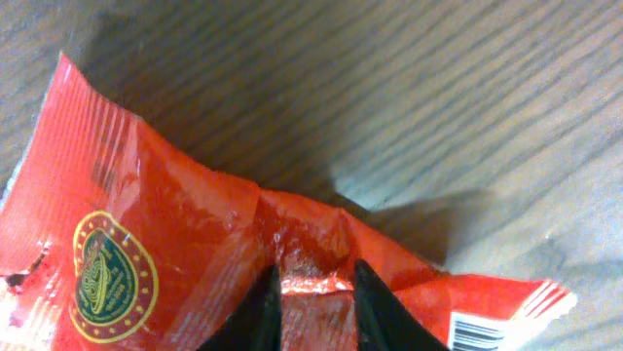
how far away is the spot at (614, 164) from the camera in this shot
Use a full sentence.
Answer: The z-distance from the camera to the spot at (614, 164) is 110 mm.
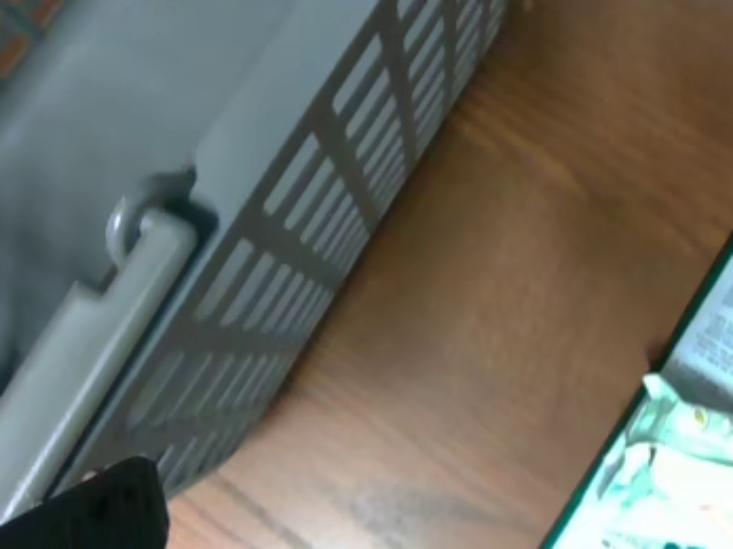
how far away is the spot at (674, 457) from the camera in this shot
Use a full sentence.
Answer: The z-distance from the camera to the spot at (674, 457) is 323 mm.
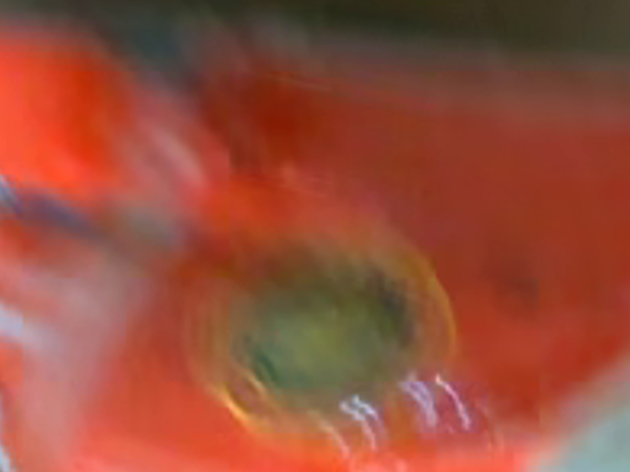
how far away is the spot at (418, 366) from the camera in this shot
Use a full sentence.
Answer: The z-distance from the camera to the spot at (418, 366) is 115 mm.
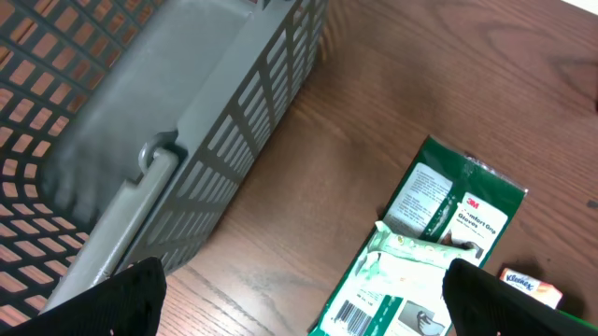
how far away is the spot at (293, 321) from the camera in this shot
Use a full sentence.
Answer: The z-distance from the camera to the spot at (293, 321) is 370 mm.
